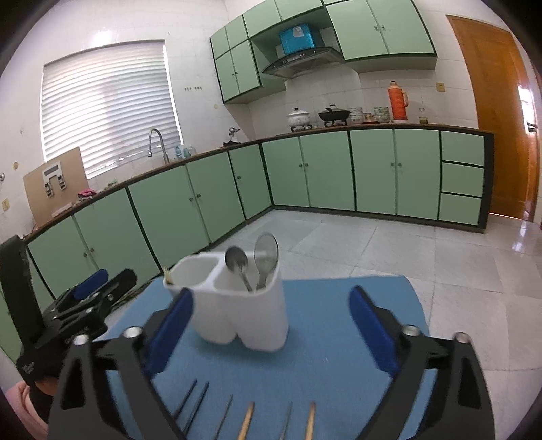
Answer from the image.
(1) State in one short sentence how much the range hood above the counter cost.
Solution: I can't tell what the range hood cost from a photo.
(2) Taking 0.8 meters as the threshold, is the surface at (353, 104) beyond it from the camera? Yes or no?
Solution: Yes.
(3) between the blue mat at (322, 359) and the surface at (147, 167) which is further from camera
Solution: surface at (147, 167)
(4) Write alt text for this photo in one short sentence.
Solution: A gripper hovers over a table with a utensil holder in a tiled kitchen.
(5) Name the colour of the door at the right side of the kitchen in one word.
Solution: Brown
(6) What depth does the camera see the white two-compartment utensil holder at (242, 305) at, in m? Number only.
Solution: 0.21
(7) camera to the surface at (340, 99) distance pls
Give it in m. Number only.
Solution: 1.77
